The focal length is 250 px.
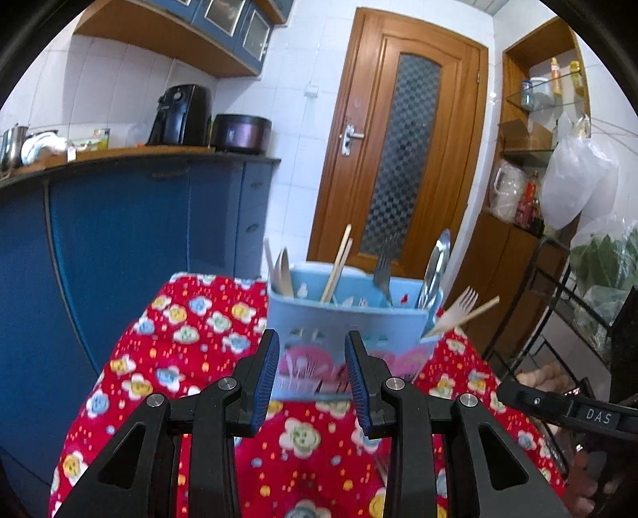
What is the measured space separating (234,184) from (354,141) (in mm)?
699

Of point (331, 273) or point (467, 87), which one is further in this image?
point (467, 87)

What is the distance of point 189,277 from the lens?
17.14 inches

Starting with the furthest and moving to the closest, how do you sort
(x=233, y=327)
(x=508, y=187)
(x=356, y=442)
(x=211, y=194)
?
(x=508, y=187) > (x=211, y=194) > (x=233, y=327) > (x=356, y=442)

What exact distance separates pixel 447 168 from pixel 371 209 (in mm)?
527

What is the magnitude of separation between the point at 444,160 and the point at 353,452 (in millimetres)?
1441

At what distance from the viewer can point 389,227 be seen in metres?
1.38

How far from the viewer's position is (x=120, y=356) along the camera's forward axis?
236mm

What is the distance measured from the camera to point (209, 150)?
2.209 feet

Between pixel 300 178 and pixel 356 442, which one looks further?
pixel 300 178

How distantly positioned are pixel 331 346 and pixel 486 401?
26.5 centimetres

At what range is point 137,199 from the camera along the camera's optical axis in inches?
18.17

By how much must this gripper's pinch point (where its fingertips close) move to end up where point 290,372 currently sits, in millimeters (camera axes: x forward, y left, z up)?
(94, 23, -61)

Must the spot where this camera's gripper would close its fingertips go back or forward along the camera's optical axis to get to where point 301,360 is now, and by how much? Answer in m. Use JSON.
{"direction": "forward", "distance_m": 0.086}

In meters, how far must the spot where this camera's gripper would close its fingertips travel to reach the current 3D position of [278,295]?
0.07

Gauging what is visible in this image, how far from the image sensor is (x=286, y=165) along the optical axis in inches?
52.71

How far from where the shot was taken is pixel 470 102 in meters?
0.96

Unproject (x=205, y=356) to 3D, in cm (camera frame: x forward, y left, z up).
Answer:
(28.3, 13.9, -10.6)

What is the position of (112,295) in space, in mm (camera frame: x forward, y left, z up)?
(447, 486, -53)

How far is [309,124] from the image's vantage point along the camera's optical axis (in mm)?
1220

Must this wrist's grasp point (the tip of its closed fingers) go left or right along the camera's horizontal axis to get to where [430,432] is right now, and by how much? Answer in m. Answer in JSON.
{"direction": "right", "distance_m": 0.033}

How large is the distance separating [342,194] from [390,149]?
38.1cm

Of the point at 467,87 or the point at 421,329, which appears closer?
the point at 421,329

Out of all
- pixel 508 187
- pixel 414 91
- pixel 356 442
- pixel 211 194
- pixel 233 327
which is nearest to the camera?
pixel 356 442

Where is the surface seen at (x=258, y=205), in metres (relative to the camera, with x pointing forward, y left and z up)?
(1.284, 0.302, 0.372)

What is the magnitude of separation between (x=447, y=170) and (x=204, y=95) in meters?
1.29

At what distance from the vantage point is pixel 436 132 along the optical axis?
109.6 centimetres
